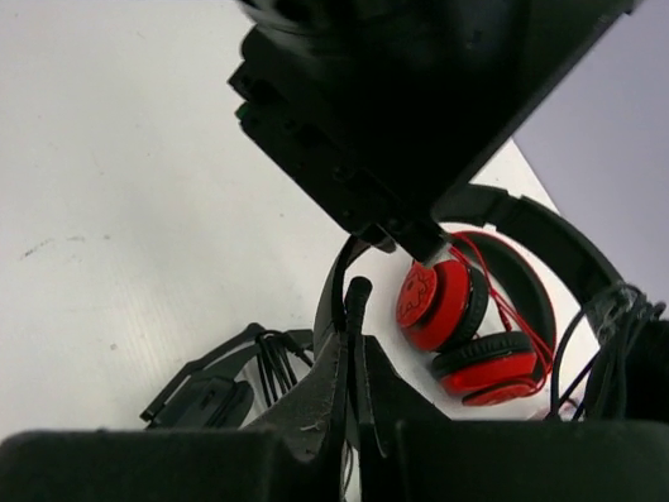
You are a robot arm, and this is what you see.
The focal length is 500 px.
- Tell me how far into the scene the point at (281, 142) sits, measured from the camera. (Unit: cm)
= 13.5
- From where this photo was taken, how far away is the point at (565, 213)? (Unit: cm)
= 64.0
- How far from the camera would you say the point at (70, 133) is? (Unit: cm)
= 43.9
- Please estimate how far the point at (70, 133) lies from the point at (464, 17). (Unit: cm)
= 44.0
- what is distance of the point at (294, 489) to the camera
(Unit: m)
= 0.045
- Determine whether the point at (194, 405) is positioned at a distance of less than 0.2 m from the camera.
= Nope.
